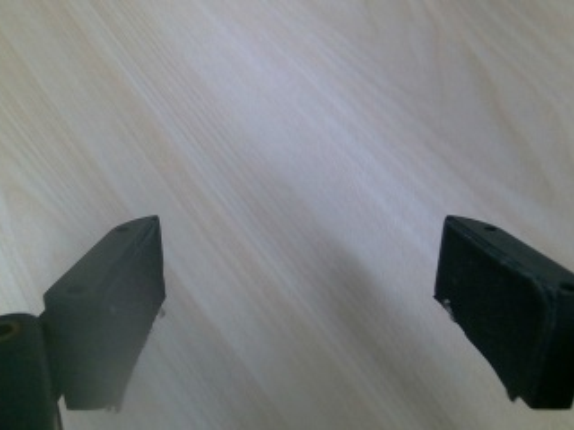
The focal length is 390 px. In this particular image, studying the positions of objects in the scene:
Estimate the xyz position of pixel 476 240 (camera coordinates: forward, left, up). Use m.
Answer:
(0.085, -0.040, -0.006)

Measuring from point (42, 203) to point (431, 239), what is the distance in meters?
0.160

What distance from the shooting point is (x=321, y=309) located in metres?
0.149

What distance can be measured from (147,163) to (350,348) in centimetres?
11.0

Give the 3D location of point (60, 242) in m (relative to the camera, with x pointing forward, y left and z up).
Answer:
(0.157, 0.094, -0.012)

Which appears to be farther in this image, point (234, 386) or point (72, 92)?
point (72, 92)

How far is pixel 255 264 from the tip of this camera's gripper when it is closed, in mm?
45

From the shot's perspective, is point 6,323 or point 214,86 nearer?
point 6,323

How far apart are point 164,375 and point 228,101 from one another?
0.373 feet

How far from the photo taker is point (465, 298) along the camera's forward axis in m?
0.089

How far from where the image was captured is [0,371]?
0.052 meters

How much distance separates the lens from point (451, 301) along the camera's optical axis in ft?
0.311

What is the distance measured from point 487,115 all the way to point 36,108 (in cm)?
19.2

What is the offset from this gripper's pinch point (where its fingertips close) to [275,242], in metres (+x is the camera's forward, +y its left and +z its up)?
(0.041, 0.008, -0.005)

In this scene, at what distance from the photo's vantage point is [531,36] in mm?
164

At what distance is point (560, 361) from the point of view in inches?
2.70

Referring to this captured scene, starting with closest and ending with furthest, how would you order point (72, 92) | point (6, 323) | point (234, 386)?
1. point (6, 323)
2. point (234, 386)
3. point (72, 92)

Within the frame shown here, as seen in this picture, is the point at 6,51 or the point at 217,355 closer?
the point at 217,355

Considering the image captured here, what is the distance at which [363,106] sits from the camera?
0.162 m

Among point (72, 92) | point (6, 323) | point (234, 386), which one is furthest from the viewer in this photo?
point (72, 92)

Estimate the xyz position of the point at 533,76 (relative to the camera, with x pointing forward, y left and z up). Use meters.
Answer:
(0.162, -0.099, 0.056)

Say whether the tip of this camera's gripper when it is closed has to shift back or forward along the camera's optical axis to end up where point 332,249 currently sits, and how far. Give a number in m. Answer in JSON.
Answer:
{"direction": "forward", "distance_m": 0.040}

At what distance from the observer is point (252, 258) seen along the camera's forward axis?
15.3cm

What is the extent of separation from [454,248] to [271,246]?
0.077 metres

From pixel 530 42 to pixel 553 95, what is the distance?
0.025m

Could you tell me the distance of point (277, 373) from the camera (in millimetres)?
146

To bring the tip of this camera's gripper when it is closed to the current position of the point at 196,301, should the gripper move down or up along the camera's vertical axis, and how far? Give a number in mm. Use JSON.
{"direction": "down", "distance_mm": 28}
